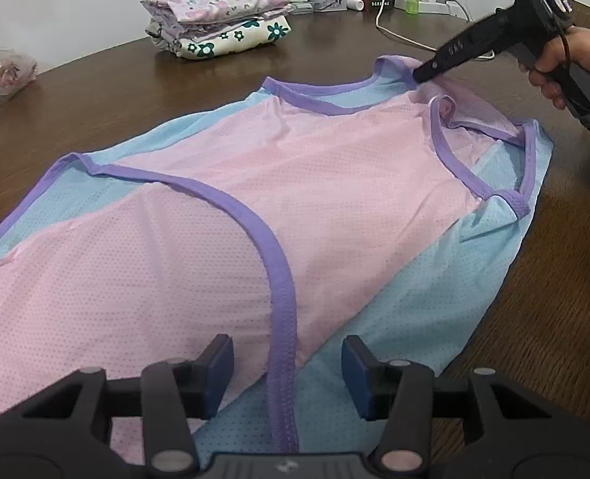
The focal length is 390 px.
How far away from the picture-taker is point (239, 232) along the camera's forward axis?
0.715 ft

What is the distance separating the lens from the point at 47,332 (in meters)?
0.16

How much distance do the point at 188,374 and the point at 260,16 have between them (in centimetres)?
52.1

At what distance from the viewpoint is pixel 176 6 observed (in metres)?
0.41

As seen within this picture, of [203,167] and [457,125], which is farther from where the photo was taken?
[457,125]

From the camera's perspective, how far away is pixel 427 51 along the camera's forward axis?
0.54 m

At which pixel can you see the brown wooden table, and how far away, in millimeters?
(341, 48), 514 millimeters

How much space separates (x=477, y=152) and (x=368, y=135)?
9.7 cm

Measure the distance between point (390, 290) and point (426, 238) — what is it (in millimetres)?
49

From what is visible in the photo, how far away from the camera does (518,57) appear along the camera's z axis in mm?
280

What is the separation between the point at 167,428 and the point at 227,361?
62mm

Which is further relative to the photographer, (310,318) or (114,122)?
(114,122)

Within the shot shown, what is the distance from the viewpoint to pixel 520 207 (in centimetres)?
23.6

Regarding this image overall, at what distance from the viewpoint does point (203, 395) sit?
94 millimetres

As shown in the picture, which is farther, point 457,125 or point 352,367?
point 457,125

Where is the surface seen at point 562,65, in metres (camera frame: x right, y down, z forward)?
(0.228, -0.150, 0.248)

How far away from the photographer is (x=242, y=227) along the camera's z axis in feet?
0.72

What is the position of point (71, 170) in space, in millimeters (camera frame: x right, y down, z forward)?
(-175, -55, 266)
